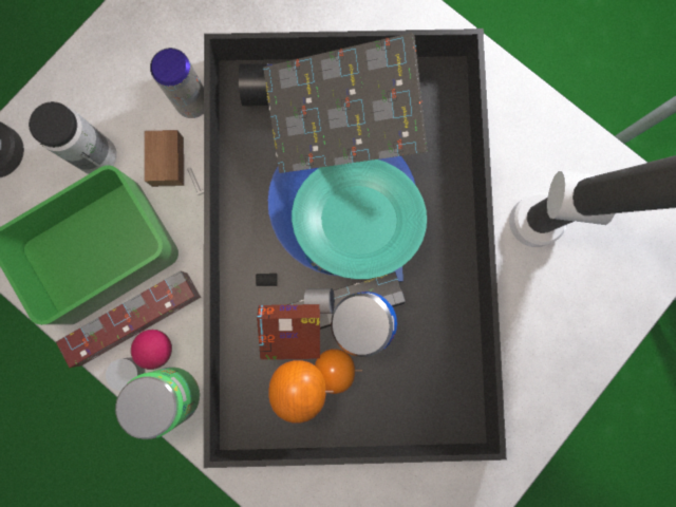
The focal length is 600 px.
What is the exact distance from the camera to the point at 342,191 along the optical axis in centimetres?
85.4

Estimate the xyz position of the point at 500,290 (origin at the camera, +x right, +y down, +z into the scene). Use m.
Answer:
(0.241, 0.056, 0.894)

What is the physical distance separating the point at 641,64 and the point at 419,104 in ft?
3.590

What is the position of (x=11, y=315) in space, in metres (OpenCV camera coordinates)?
(-0.807, 0.152, 1.482)

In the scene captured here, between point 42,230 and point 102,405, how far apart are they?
0.711 metres

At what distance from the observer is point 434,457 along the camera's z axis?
2.599 feet

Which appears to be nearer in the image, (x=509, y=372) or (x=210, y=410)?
(x=210, y=410)

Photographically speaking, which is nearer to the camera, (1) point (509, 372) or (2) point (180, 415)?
(2) point (180, 415)

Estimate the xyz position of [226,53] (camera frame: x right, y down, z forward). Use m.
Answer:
(-0.168, -0.301, 0.903)

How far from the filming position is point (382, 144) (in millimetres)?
806

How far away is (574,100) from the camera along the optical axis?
5.115 ft

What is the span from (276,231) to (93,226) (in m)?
0.276

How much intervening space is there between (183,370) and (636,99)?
4.407 feet

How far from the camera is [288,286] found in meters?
0.888

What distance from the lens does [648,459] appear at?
1456 mm

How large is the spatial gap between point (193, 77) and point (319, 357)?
1.372 ft

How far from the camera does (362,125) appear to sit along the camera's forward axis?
0.813 m

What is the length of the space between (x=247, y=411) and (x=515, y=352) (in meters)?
0.401

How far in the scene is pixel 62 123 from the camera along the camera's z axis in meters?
0.759

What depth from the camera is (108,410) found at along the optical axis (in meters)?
1.458
